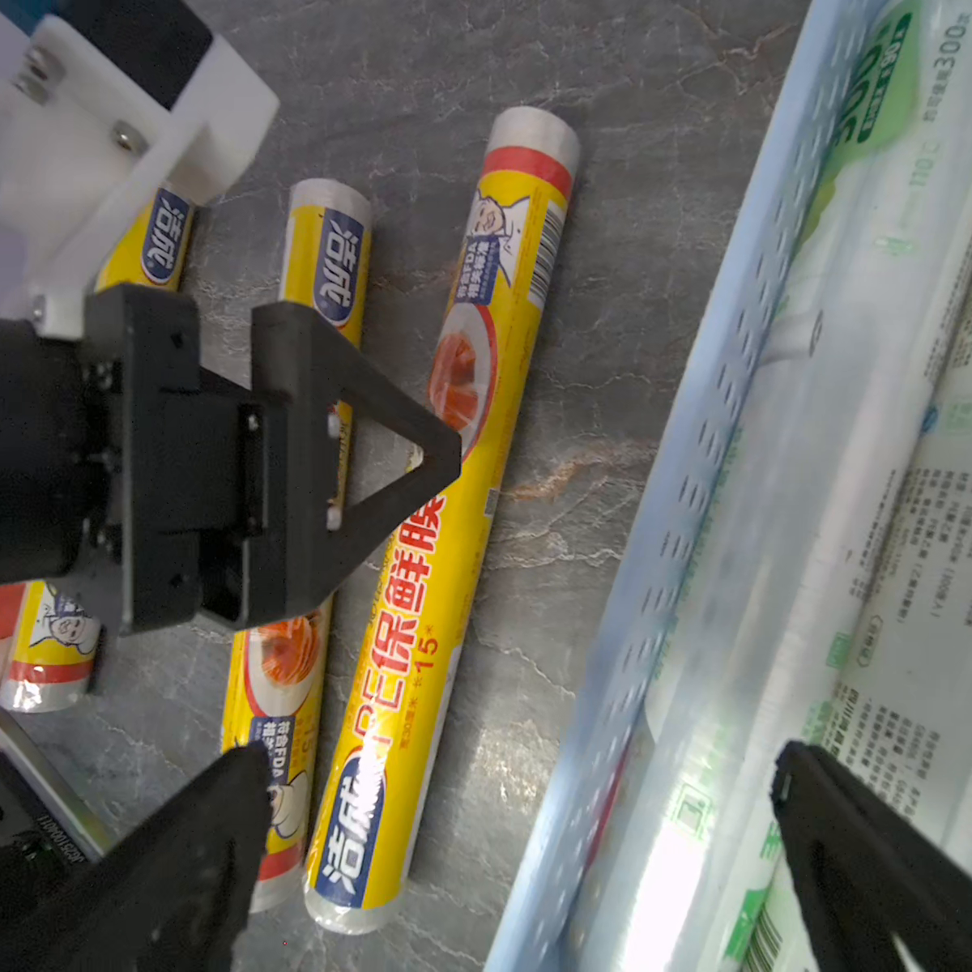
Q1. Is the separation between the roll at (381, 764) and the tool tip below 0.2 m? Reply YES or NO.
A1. YES

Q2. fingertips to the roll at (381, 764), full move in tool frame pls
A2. 0.051 m to the left / 0.094 m down / 0.075 m forward

